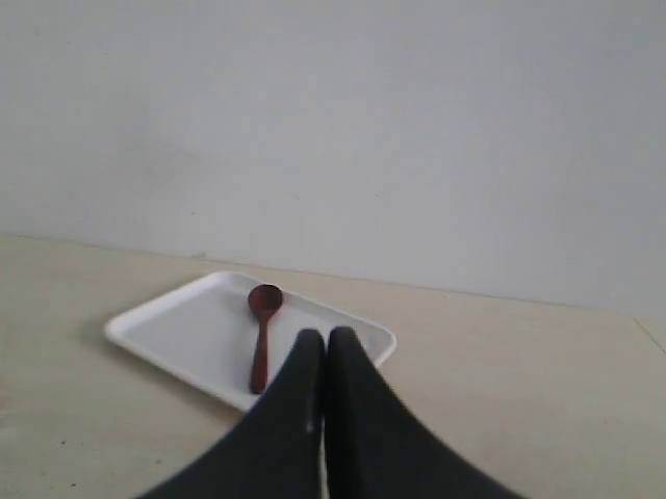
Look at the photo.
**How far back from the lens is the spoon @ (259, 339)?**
It's roughly 0.530 m from the lens.

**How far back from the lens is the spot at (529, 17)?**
It's roughly 0.569 m from the lens.

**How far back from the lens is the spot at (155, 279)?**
It's roughly 0.654 m from the lens.

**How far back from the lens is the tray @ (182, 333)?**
It's roughly 0.543 m from the lens.

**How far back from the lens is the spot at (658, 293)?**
It's roughly 0.682 m from the lens.

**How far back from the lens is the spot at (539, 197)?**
It's roughly 0.645 m from the lens.

